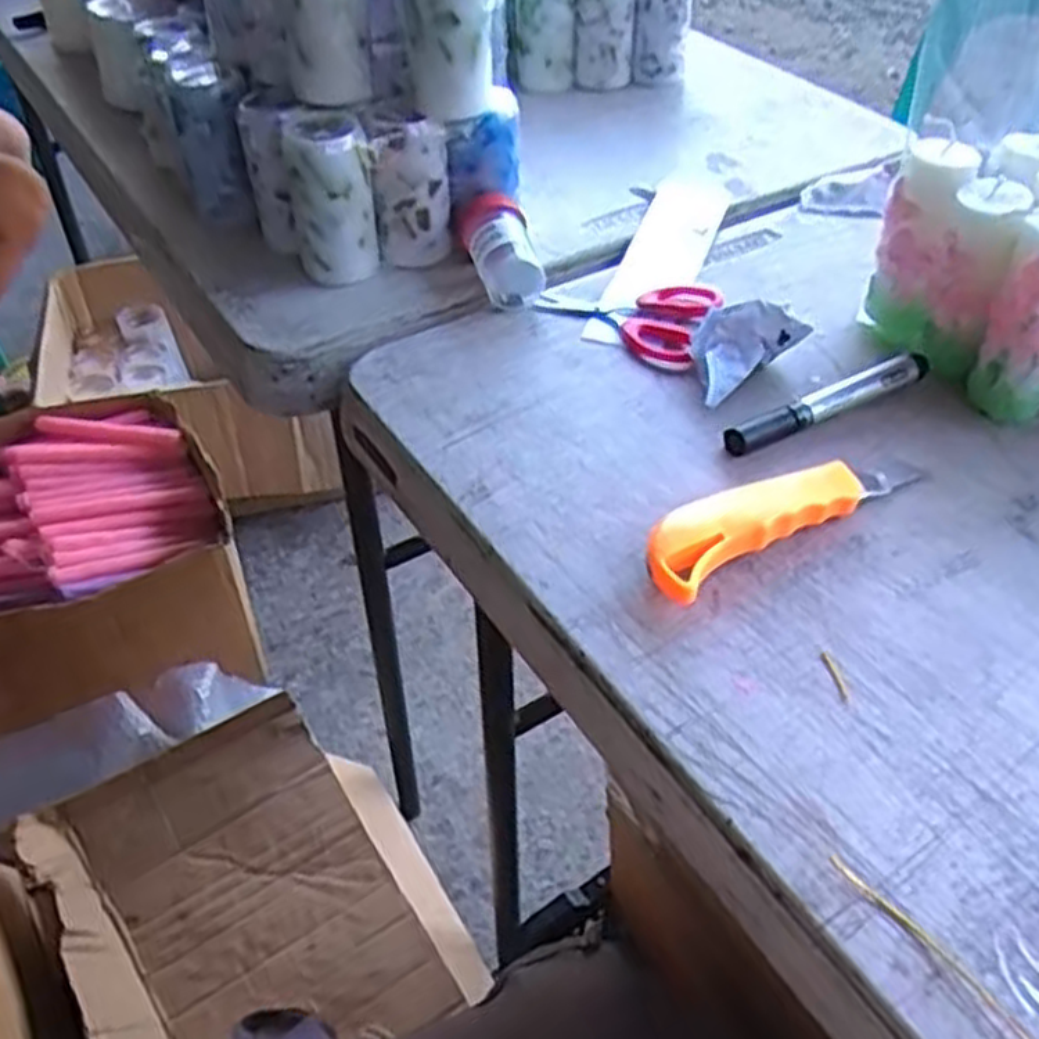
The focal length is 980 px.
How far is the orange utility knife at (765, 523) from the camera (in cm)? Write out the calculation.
Opposite edges: (665, 596), (908, 464)
Actual span across the view ≈ 13.4 cm
Span in the image = √((908 − 665)² + (596 − 464)²) = 277 px
Distance = focal length × actual span / span in the image = 980 × 13.4 / 277 = 47.4 cm
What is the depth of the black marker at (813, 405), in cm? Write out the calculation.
Opposite edges: (724, 448), (926, 360)
Actual span across the view ≈ 12.1 cm
Span in the image = √((926 − 724)² + (448 − 360)²) = 220 px
Distance = focal length × actual span / span in the image = 980 × 12.1 / 220 = 53.9 cm
